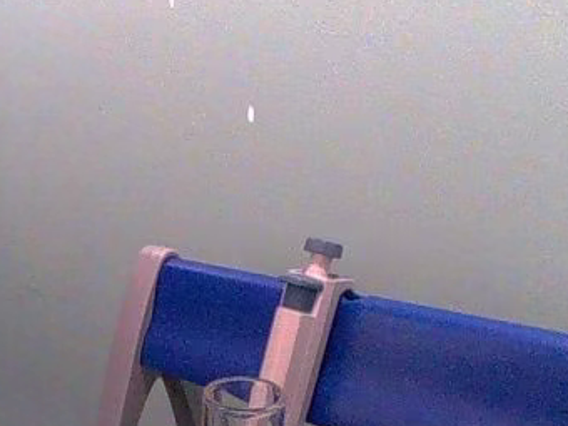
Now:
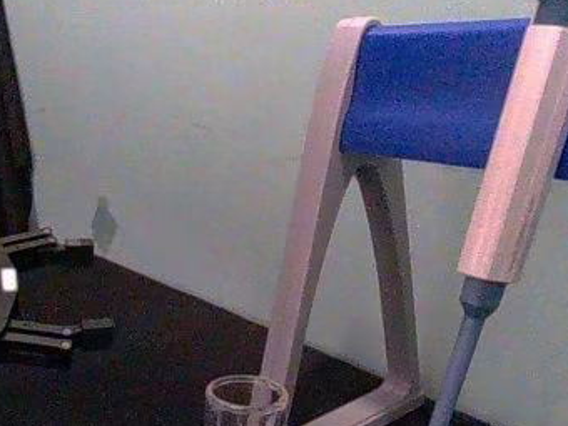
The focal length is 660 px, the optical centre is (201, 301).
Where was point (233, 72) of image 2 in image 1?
[62, 244]
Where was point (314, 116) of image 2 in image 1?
[119, 330]
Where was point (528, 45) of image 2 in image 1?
[278, 322]
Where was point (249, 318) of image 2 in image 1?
out of view
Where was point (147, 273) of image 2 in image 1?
out of view
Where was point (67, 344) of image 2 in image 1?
out of view
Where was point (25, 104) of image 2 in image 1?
out of view
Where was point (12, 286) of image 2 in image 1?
out of view
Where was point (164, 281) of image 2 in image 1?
out of view
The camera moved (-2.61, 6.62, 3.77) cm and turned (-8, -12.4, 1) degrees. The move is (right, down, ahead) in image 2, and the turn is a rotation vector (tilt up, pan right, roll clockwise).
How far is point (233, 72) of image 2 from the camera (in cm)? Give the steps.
Match in image 1: (62, 244)
Lens distortion: small
With the camera's turn undone = (62, 244) rotated by (8, 12.4, -1) degrees = (204, 153)
Parallax in y = 153 - 72 = 81 px
Pixels from centre = 153 - 301 = -148 px
Depth = (focal length · move down - pixels from centre · move ahead) / parallax = (660 · 6.62 - (-148) · 3.77) / 81 = (4369.2 - (-557.96)) / 81 = 4927.16 / 81 = 60.8 cm
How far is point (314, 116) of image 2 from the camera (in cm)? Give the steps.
Match in image 1: (119, 330)
Lens distortion: small
With the camera's turn undone = (119, 330) rotated by (8, 12.4, -1) degrees = (262, 238)
Parallax in y = 238 - 116 = 122 px
Pixels from centre = 238 - 301 = -63 px
Depth = (focal length · move down - pixels from centre · move ahead) / parallax = (660 · 6.62 - (-63) · 3.77) / 122 = (4369.2 - (-237.51)) / 122 = 4606.71 / 122 = 37.8 cm
